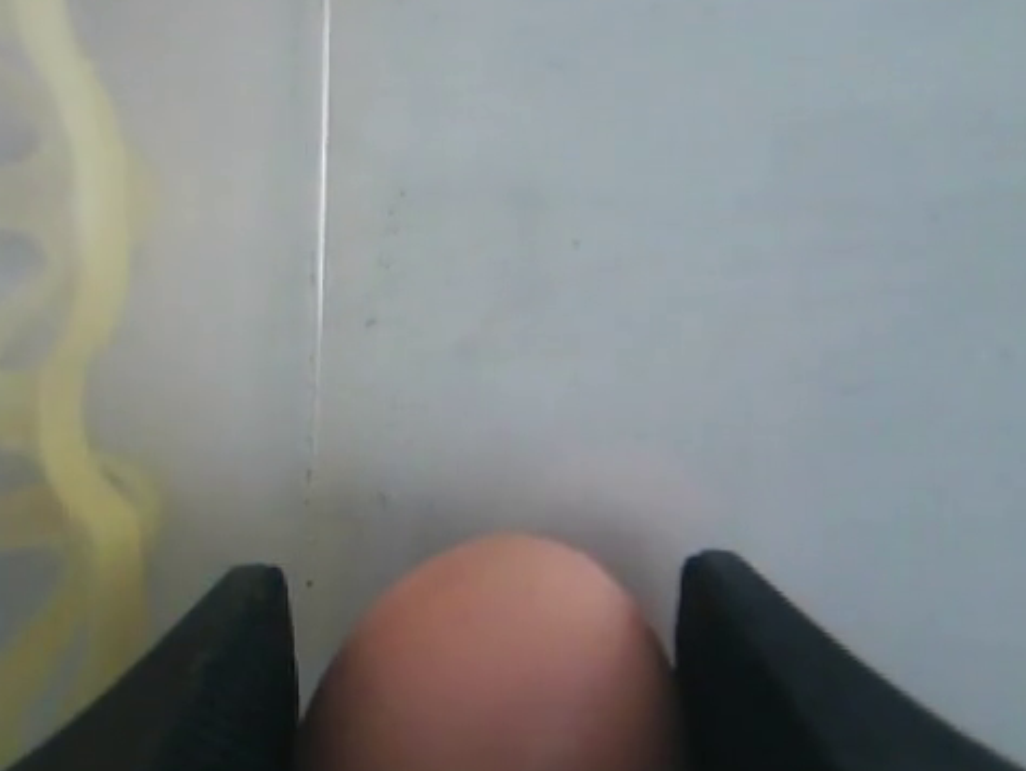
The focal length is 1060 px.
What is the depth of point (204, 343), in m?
0.143
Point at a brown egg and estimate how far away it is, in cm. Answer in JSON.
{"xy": [492, 735], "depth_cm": 9.7}
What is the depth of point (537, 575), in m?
0.108
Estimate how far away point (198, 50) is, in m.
0.135
